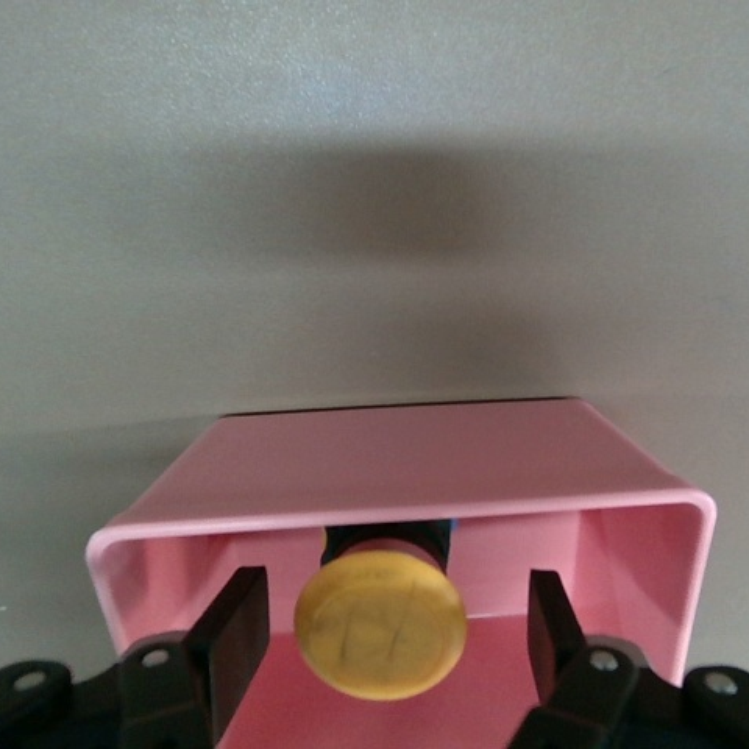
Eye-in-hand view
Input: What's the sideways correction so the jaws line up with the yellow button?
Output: Left by 0.003 m
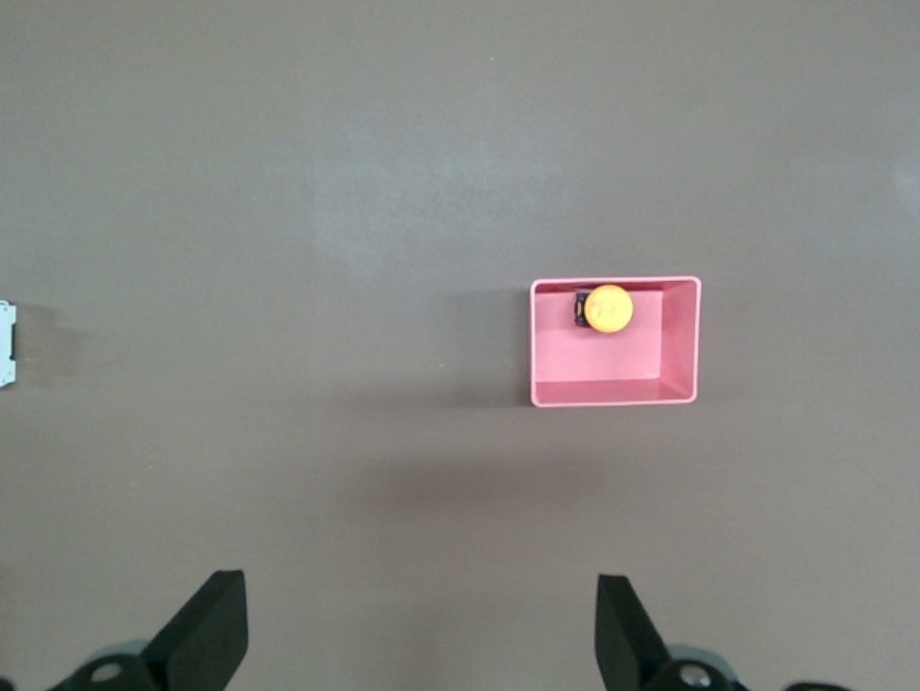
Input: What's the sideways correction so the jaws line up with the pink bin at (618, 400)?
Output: Right by 0.148 m
